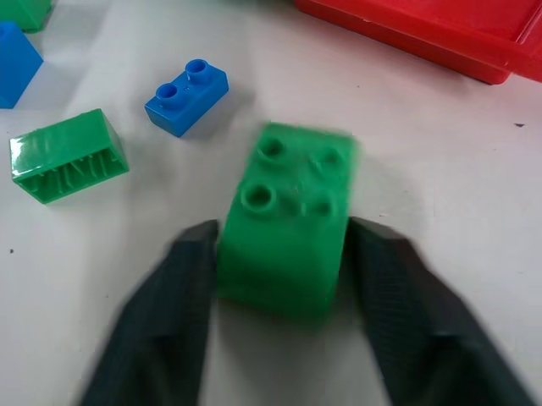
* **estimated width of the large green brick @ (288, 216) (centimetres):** 3
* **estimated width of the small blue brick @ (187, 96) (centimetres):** 2
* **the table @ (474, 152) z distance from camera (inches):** 5
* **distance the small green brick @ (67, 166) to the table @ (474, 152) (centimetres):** 15
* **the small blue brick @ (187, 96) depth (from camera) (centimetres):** 14
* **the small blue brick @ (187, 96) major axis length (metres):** 0.03
